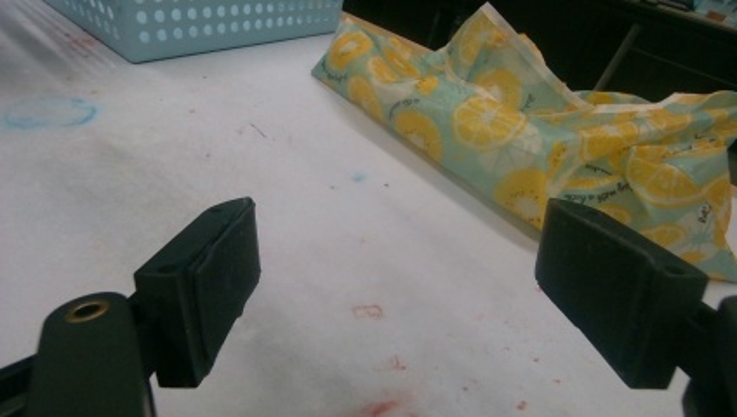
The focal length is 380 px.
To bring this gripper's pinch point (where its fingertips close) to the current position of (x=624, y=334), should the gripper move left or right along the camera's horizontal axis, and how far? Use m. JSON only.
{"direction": "right", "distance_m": 0.042}

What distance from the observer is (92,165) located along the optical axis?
0.718 feet

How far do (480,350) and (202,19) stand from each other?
353 millimetres

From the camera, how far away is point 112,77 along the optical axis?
29.9 cm

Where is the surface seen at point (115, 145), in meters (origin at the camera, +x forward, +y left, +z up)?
(0.237, 0.159, 0.041)

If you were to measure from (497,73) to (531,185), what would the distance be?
0.11 meters

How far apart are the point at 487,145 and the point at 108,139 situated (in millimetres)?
246

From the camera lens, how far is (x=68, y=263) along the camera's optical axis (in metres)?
0.17

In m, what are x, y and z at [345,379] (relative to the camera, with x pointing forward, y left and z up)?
(0.153, 0.009, -0.069)

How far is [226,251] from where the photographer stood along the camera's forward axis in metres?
0.08

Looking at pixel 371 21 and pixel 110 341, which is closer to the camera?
pixel 110 341

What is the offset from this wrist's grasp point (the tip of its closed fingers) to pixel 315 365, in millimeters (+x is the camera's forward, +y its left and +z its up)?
(42, 30, -56)

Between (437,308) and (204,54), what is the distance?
32.8 centimetres

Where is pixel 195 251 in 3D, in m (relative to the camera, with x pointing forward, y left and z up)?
(0.074, 0.034, -0.008)

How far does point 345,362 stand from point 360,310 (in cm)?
2.7

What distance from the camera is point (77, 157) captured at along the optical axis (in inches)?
8.72

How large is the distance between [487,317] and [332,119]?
0.658ft

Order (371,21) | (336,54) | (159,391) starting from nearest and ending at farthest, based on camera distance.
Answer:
1. (159,391)
2. (336,54)
3. (371,21)

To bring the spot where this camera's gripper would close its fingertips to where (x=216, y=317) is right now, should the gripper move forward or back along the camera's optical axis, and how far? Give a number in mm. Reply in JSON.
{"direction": "back", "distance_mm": 34}

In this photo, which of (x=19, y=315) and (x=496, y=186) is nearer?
(x=19, y=315)

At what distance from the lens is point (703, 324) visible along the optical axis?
66mm

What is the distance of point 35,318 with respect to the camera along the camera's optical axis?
5.81 inches

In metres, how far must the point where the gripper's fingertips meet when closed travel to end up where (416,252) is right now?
0.10

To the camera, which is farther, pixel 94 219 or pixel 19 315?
pixel 94 219

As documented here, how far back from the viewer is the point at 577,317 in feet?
0.29

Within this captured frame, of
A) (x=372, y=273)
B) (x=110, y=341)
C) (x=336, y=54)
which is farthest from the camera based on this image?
(x=336, y=54)

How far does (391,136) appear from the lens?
307 millimetres
